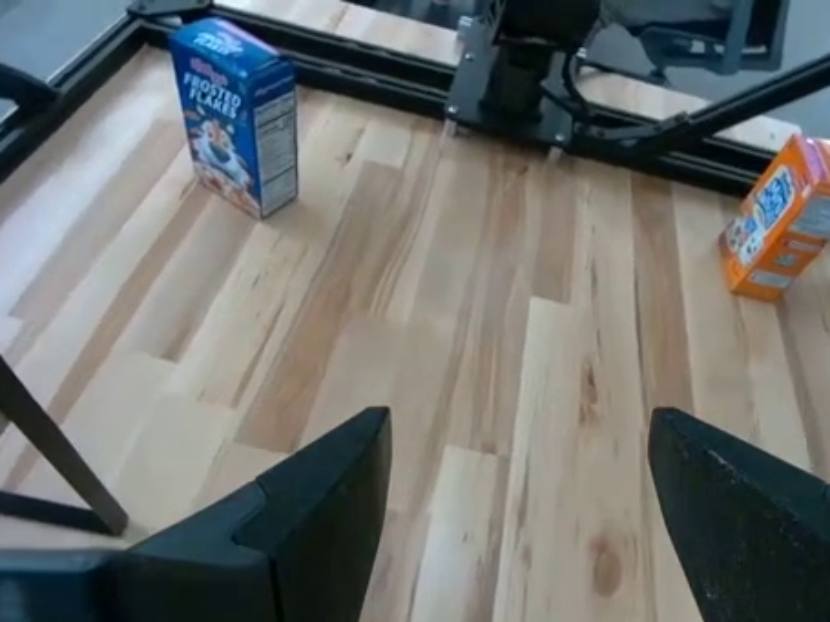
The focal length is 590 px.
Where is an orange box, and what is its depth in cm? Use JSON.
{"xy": [805, 199], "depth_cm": 44.0}
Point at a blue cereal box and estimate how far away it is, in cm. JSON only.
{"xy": [234, 73], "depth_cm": 37.6}
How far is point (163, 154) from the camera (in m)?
0.49
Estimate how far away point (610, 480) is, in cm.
39.0
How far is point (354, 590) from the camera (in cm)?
8.5
